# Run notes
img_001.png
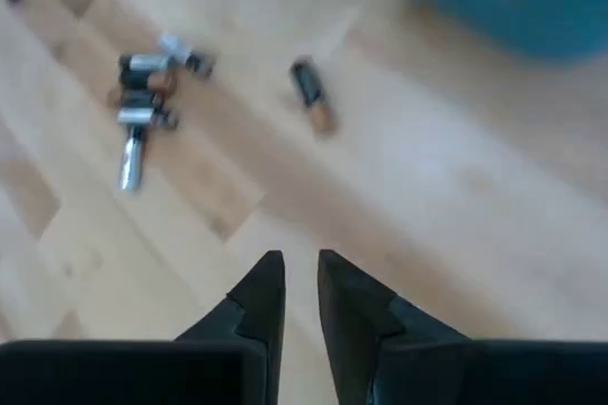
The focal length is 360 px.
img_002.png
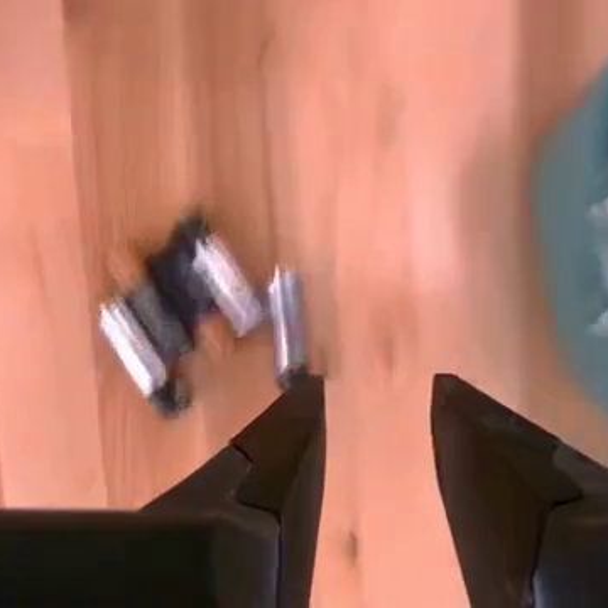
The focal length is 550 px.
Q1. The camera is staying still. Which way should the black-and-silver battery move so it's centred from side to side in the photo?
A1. right

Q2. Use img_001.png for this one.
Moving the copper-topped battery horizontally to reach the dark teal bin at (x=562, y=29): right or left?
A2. right

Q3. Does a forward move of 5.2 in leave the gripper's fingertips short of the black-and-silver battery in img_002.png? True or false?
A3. False.

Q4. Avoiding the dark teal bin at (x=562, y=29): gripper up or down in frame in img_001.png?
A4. down

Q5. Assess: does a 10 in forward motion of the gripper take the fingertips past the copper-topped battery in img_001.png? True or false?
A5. True.

